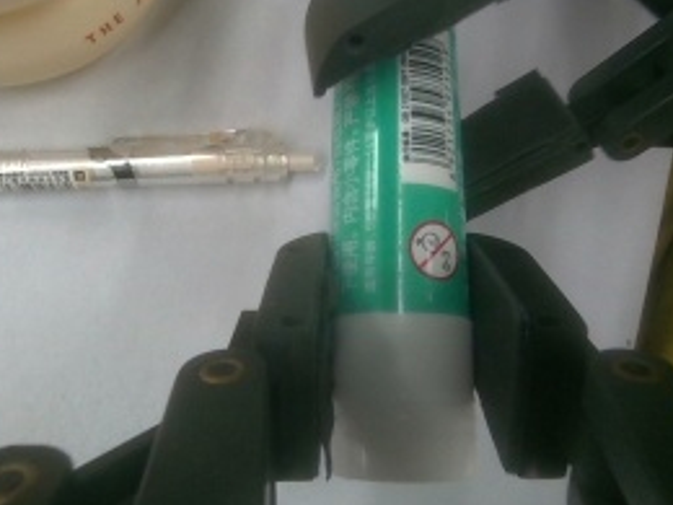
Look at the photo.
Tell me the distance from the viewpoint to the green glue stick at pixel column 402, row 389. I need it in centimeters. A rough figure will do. Roughly 8 centimeters.
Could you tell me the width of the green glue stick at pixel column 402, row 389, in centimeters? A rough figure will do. Approximately 2 centimeters.
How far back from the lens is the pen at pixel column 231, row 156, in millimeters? About 164 millimeters from the camera.
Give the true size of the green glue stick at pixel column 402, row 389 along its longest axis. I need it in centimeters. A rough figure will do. It's about 6 centimeters long.
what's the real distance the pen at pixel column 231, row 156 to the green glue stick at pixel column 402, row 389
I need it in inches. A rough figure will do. Looks like 4 inches.
